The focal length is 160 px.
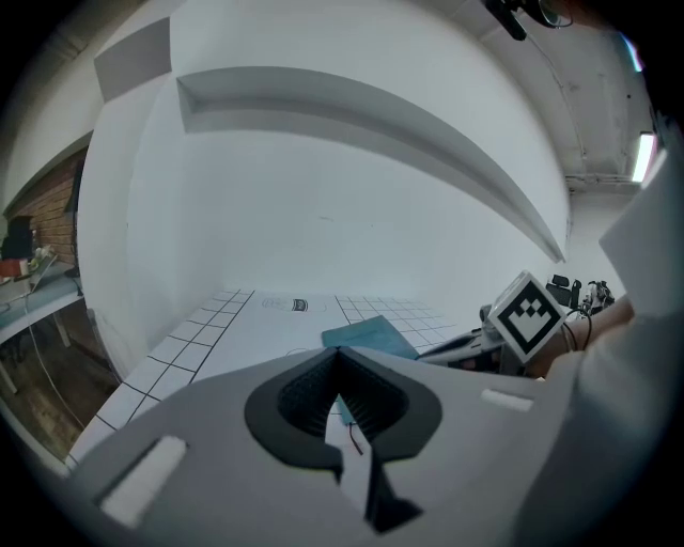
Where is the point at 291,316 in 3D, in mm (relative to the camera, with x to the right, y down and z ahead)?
(-131, 123, 415)

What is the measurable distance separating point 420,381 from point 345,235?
21.35 inches

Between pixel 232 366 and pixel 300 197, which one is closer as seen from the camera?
pixel 232 366

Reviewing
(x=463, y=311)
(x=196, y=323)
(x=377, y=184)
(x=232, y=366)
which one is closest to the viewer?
(x=232, y=366)

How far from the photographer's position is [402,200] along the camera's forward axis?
1.919 feet

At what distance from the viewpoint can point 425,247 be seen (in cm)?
66.2

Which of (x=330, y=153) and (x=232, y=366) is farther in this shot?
(x=330, y=153)

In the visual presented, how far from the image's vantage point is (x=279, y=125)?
418 mm

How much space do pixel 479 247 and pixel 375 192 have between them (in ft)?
2.35

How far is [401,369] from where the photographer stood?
68 mm

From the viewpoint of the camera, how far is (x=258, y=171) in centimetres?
44.7

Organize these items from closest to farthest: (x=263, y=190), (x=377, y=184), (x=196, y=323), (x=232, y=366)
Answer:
(x=232, y=366) → (x=196, y=323) → (x=263, y=190) → (x=377, y=184)

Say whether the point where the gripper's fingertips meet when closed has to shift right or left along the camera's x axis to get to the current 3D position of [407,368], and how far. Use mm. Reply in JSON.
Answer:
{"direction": "right", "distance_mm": 25}

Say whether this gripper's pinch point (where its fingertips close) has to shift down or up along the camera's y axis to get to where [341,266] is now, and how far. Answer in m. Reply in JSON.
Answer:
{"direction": "up", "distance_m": 0.070}

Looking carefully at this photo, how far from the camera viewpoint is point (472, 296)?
0.84m

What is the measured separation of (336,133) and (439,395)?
2.245 feet

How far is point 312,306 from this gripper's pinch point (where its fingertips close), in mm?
403

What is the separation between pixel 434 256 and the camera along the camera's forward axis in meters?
0.69

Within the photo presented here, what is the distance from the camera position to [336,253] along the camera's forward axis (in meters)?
0.58

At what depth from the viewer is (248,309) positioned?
40.6 centimetres

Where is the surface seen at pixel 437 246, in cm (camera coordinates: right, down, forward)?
(45.2, -11.6, 67.6)

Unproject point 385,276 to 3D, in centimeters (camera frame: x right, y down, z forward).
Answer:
(18.6, 2.1, 64.7)

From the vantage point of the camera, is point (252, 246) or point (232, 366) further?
point (252, 246)

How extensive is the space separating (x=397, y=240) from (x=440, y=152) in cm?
48.8

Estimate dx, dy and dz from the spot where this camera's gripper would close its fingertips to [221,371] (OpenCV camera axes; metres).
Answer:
(-0.195, 0.105, 0.087)

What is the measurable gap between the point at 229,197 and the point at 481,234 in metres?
1.21

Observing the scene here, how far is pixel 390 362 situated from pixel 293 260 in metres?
0.52
